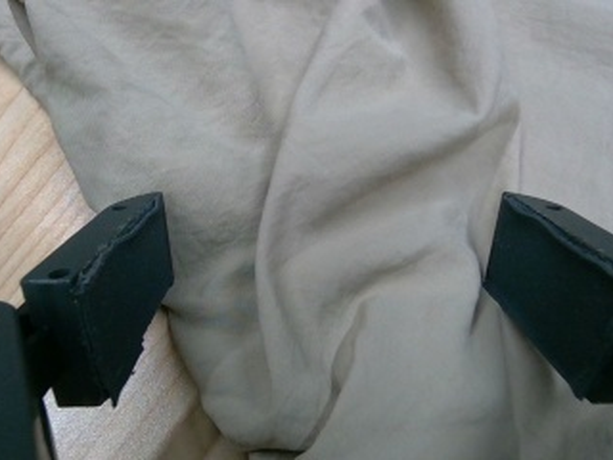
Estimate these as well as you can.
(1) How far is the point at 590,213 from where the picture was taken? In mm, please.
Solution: 99 millimetres
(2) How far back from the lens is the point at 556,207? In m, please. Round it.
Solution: 0.08 metres
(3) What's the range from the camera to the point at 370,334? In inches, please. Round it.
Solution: 3 inches
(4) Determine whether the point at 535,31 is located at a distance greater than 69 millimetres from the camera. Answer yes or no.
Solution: yes
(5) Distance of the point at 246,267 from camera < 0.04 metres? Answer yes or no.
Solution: no
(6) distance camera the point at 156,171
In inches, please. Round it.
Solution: 4 inches
